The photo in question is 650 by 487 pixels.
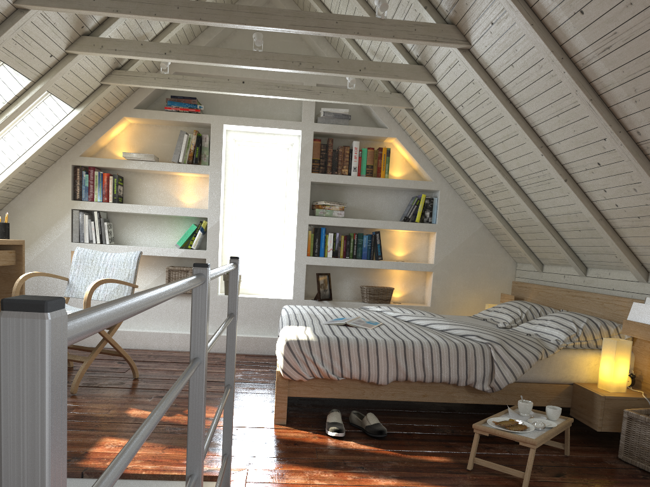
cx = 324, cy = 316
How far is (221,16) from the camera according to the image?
8.44 ft

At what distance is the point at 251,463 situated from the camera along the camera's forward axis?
2.23 meters

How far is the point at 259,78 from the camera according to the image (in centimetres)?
428

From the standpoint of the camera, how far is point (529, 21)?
2139 millimetres

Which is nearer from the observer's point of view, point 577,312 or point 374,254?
point 577,312

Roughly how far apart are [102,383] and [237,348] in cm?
130

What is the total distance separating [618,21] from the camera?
6.03 feet

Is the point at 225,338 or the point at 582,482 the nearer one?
the point at 582,482

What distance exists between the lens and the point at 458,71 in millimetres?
2967

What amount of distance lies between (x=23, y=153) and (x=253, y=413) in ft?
8.06

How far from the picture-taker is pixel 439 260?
454 cm

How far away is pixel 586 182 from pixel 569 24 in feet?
3.01

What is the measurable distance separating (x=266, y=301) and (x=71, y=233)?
159cm

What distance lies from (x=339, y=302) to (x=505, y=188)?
5.13 ft

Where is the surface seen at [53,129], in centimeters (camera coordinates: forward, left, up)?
(375, 183, 125)

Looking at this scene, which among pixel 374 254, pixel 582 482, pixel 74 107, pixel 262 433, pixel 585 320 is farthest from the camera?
pixel 374 254

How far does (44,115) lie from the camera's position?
373cm

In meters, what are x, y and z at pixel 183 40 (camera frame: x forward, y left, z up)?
(4.07, 1.04, 2.01)

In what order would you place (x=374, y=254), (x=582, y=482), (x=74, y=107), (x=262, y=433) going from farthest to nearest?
(x=374, y=254)
(x=74, y=107)
(x=262, y=433)
(x=582, y=482)

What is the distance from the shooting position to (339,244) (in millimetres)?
4513

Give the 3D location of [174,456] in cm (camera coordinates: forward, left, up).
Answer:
(226, 61, -57)

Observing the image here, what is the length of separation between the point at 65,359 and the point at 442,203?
171 inches

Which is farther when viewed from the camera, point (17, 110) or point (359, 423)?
point (17, 110)
